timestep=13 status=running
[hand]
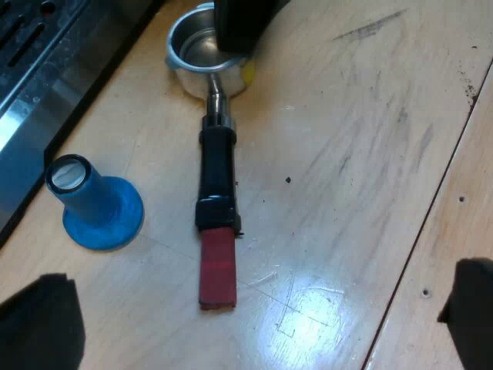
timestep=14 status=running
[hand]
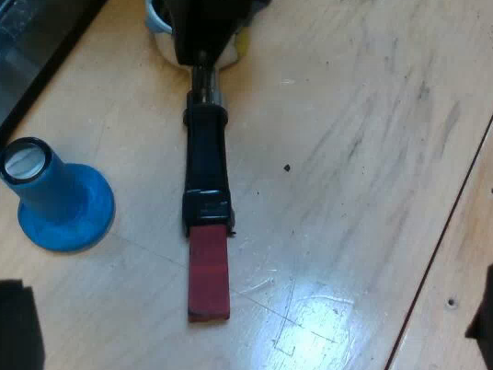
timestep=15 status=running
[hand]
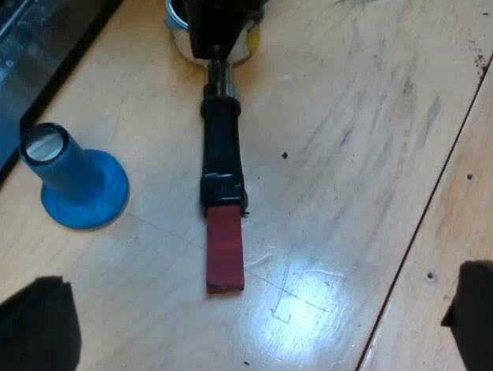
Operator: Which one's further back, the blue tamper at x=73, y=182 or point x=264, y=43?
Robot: Point x=264, y=43.
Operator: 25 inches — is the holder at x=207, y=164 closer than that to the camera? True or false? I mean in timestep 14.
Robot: True
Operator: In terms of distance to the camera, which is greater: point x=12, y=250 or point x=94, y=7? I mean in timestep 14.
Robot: I think point x=94, y=7.
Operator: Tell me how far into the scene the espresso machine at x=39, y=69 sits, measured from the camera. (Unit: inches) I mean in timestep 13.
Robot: Somewhere near 12 inches.
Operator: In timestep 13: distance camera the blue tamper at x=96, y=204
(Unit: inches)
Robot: Maybe 11 inches.
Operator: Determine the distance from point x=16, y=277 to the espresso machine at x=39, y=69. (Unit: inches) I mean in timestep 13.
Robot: Approximately 5 inches.
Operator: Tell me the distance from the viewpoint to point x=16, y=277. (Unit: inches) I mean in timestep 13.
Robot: It's roughly 12 inches from the lens.
